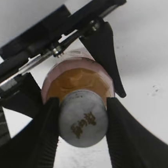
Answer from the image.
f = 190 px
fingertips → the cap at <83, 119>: 0.7 in
